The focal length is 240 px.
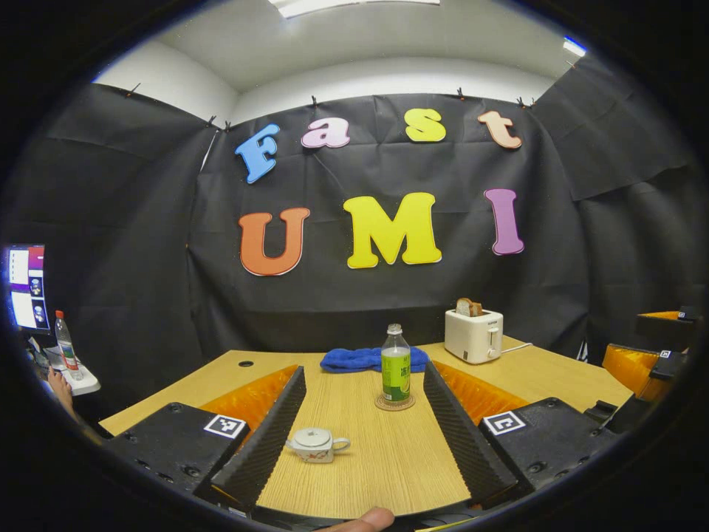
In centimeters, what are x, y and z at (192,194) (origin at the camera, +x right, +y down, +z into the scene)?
(-79.6, -39.7, 90.7)

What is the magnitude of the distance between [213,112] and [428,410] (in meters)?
1.916

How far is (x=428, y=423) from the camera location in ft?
1.092

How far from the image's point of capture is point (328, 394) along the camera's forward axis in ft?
1.595

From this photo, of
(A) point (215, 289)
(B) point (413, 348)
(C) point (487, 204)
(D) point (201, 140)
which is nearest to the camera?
(B) point (413, 348)

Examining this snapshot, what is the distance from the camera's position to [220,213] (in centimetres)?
92.0

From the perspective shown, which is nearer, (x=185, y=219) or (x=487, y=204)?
(x=487, y=204)

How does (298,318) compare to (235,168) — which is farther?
(235,168)

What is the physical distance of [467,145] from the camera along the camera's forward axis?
32.16 inches

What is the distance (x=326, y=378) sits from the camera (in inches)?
22.85

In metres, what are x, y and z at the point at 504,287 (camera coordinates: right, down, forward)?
(0.568, 0.089, 0.760)

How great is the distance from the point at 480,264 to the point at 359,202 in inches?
20.21

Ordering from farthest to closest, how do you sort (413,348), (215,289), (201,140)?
1. (201,140)
2. (215,289)
3. (413,348)

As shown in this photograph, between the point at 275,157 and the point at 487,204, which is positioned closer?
the point at 487,204

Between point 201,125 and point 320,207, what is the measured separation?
101.7 centimetres

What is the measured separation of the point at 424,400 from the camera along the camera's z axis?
1.380 feet

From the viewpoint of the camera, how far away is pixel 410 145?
2.848 ft

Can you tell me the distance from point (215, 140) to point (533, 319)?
6.173ft

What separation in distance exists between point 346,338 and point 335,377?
218mm

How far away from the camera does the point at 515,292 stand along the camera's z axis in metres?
0.756

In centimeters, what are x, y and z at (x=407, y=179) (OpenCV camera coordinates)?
(20.3, -38.5, 84.6)

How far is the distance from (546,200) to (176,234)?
1630mm

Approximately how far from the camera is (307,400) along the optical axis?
0.455 metres
